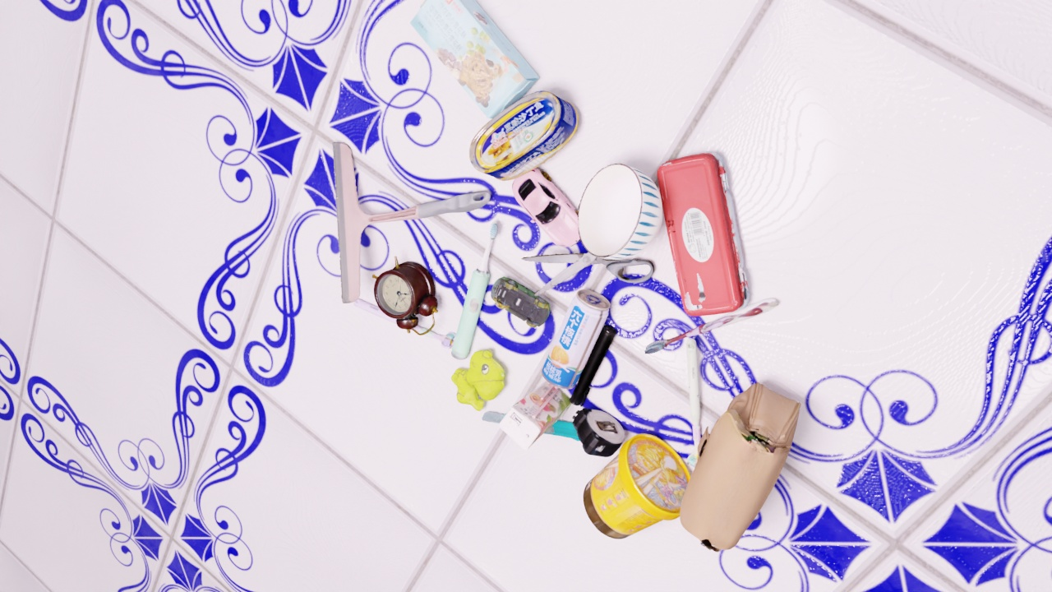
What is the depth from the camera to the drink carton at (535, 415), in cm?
105.8
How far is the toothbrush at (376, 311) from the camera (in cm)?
118.3
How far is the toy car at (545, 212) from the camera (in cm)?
101.3
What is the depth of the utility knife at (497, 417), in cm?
113.0
